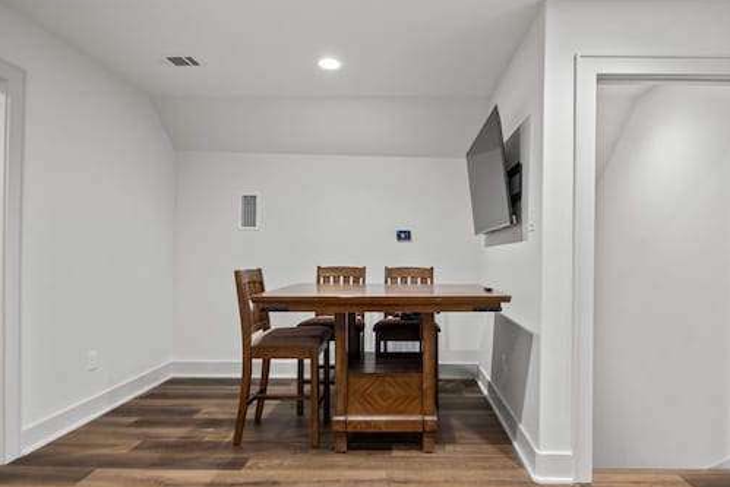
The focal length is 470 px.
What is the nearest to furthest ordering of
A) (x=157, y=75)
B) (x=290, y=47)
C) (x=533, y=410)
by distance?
(x=533, y=410) < (x=290, y=47) < (x=157, y=75)

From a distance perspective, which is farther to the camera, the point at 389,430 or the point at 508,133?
the point at 508,133

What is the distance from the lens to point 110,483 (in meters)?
2.31

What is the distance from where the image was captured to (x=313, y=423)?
2.66m

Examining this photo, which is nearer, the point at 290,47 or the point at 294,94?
the point at 290,47

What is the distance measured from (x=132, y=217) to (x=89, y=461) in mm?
1823

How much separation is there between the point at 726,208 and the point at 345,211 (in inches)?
116

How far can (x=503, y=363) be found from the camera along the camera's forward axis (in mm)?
3131

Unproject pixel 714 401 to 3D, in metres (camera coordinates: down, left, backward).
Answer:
(1.06, -2.34, -2.98)

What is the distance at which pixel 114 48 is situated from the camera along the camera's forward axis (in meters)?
3.09

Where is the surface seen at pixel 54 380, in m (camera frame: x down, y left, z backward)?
(0.81, 1.82, -2.90)

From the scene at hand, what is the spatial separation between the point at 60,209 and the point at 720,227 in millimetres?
4176

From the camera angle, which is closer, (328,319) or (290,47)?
(290,47)

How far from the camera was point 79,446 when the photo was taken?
2760 millimetres

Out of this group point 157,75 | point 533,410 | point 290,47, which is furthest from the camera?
point 157,75

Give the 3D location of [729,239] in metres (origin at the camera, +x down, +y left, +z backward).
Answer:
(-0.03, -2.40, -2.94)

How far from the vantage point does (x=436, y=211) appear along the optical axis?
4384 mm

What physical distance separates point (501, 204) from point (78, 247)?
267 centimetres

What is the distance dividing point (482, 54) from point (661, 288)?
2058 millimetres

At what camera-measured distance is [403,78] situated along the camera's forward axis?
342 cm

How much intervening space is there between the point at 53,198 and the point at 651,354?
13.3ft

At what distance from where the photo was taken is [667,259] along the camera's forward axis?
319 cm

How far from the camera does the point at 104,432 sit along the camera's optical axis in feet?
9.80
